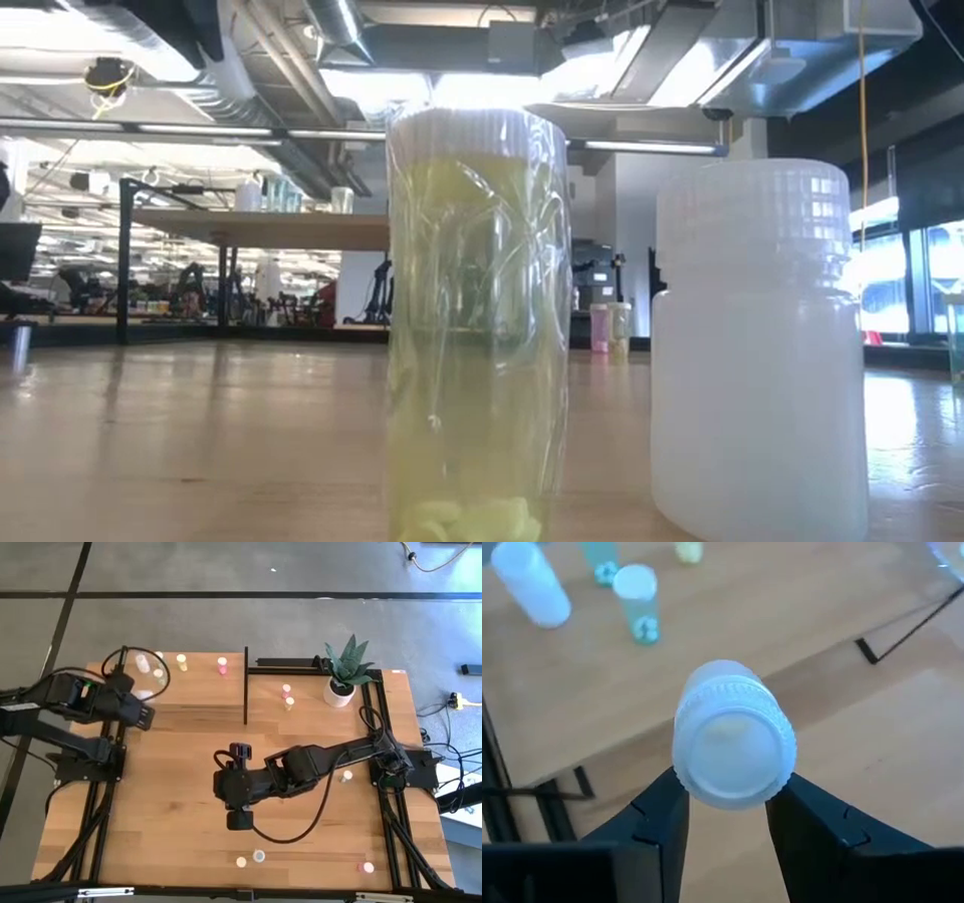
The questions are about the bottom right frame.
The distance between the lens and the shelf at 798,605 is 288 mm.
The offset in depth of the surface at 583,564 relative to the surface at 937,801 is -123 mm.
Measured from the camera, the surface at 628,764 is 382 mm away.
